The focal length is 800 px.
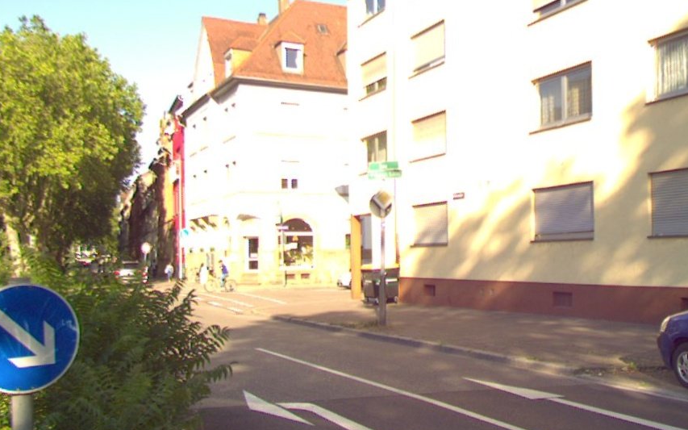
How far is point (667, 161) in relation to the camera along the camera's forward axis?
1586 centimetres

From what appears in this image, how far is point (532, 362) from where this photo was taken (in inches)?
473

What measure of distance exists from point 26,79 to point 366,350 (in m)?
40.5

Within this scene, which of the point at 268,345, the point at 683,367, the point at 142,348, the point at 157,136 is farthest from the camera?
the point at 157,136

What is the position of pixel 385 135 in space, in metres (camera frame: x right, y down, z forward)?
(1.55, -2.68, 28.36)

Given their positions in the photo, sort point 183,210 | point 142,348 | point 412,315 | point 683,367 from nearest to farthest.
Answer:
point 142,348, point 683,367, point 412,315, point 183,210

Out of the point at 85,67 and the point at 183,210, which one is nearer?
the point at 85,67

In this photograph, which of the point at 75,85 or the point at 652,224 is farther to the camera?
the point at 75,85

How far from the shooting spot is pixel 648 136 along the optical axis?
16.4 metres

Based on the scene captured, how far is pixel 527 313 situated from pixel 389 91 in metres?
10.7

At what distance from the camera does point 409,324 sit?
20.1 metres

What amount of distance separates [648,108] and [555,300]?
17.5 ft

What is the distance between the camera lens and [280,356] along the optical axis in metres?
13.8

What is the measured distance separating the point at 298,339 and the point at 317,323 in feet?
12.3

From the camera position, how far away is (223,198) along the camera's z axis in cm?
4973

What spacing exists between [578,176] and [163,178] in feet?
210

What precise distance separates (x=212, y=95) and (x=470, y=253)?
30.4m

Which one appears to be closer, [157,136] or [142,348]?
[142,348]

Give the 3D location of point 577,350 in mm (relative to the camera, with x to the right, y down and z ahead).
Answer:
(3926, 2206, 13090)

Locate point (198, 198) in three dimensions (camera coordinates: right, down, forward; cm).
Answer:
(-931, -98, 5383)

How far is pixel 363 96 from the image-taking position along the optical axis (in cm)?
3090

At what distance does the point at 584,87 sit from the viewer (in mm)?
19114

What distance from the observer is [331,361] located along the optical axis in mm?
12961
